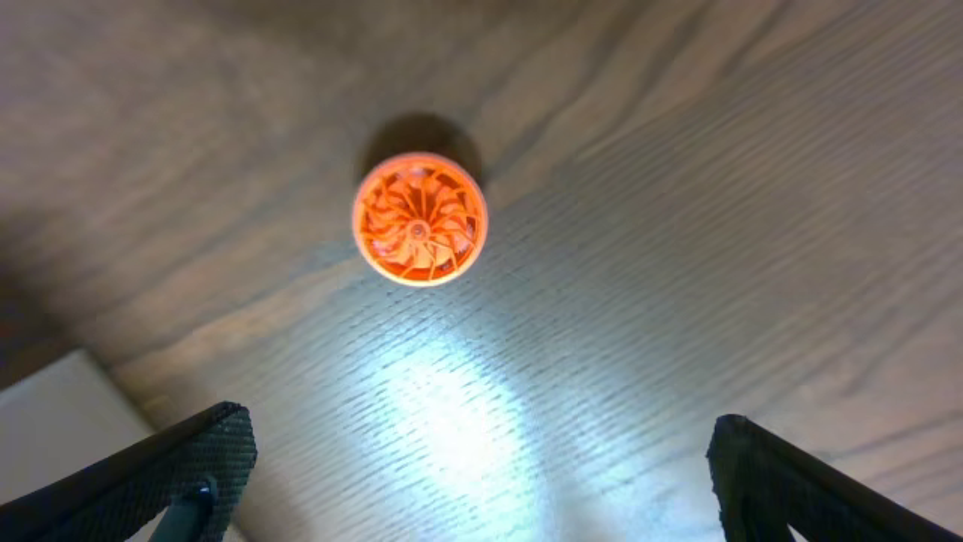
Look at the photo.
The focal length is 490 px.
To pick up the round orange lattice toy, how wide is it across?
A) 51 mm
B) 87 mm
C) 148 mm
A)
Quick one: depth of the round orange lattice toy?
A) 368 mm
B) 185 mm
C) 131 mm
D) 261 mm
B)
